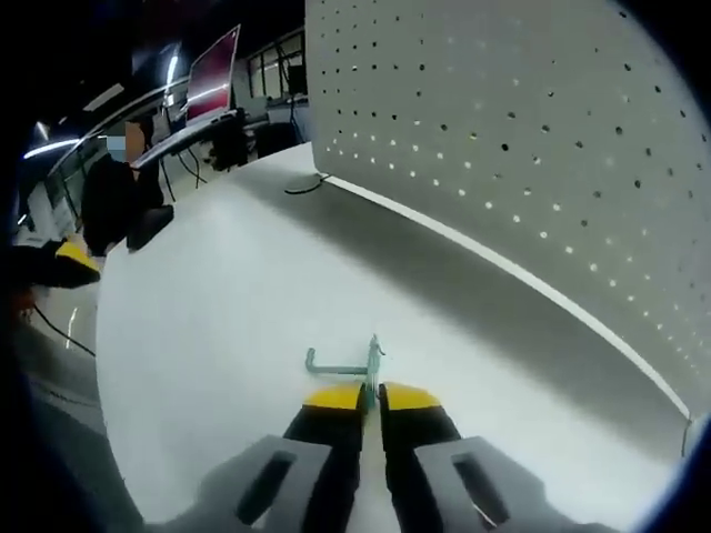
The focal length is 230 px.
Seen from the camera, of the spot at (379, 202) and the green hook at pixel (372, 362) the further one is the spot at (379, 202).
